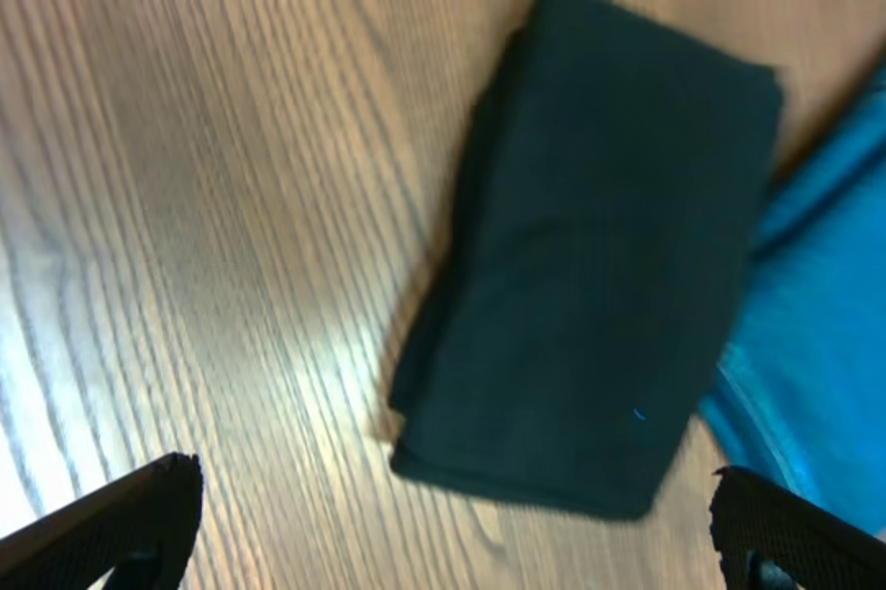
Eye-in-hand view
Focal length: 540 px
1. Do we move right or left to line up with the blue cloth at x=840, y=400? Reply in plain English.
Right, I think.
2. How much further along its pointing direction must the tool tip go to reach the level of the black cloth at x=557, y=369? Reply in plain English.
13.3 cm from the fingertips.
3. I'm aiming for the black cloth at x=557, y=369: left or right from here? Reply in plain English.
Right, no doubt.
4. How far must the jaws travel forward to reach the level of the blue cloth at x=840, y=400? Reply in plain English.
17.4 cm.
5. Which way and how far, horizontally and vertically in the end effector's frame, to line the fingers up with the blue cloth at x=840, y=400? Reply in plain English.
Aligning the claw with the blue cloth at x=840, y=400 in the tool frame takes 22.0 cm to the right and 11.4 cm down.
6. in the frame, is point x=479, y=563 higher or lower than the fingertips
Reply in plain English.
Point x=479, y=563 is lower in the frame.
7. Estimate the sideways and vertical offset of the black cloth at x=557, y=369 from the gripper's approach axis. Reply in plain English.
The gripper should go 4.7 cm to the right and 6.4 cm down.
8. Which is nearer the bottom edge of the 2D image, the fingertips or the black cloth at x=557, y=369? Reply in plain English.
The fingertips are nearer the bottom of the 2D image than the black cloth at x=557, y=369.
